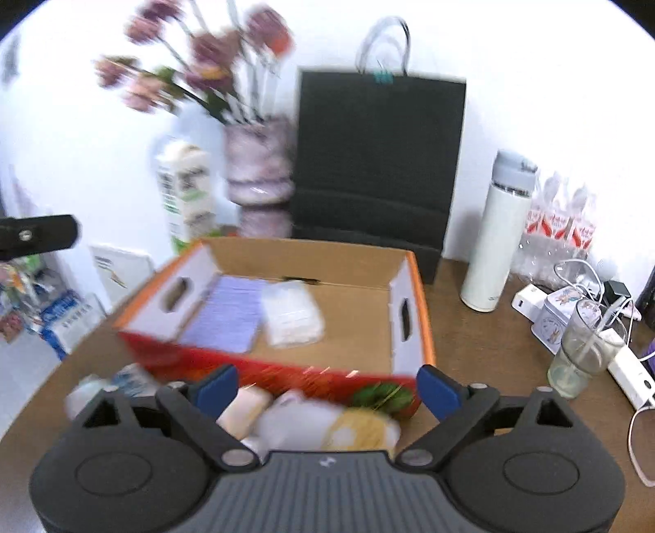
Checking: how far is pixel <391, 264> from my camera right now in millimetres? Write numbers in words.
Four hundred forty-three millimetres
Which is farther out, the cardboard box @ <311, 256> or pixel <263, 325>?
The cardboard box @ <311, 256>
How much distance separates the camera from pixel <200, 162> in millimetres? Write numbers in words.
Four hundred forty-five millimetres
